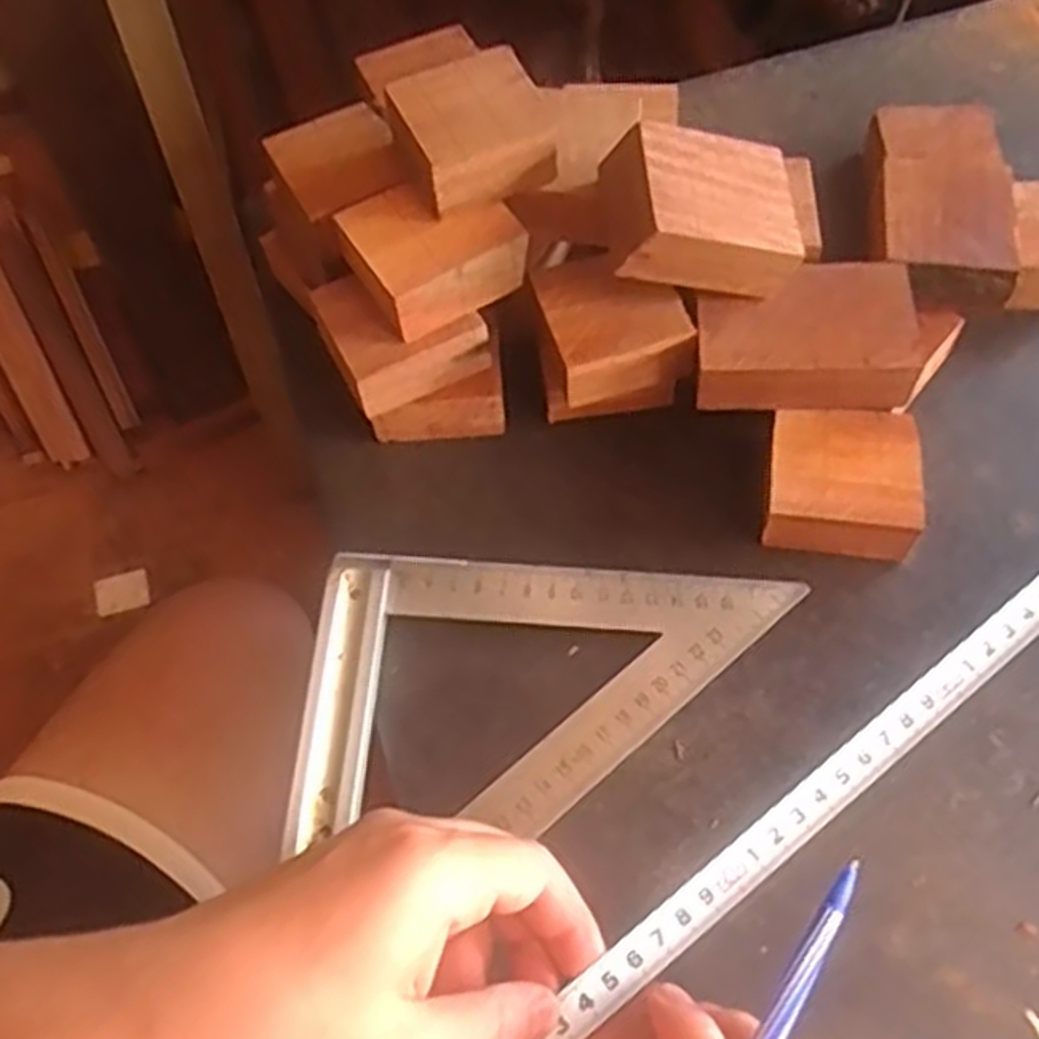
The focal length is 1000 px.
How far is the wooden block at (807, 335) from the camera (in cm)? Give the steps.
Edges: (697, 338), (919, 335)
True size ~ 9.2 cm
Size in pixels = sqrt((919 - 697)**2 + (338 - 335)**2) = 222 px
Distance = focal length * true size / size in pixels = 1000 * 9.2 / 222 = 41.4 cm
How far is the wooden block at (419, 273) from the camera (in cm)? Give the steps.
Edges: (362, 284), (510, 210)
True size ~ 6.8 cm
Size in pixels = sqrt((510 - 362)**2 + (284 - 210)**2) = 165 px
Distance = focal length * true size / size in pixels = 1000 * 6.8 / 165 = 41.2 cm
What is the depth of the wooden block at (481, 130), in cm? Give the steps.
Edges: (405, 158), (554, 106)
True size ~ 6.5 cm
Size in pixels = sqrt((554 - 405)**2 + (158 - 106)**2) = 158 px
Distance = focal length * true size / size in pixels = 1000 * 6.5 / 158 = 41.1 cm
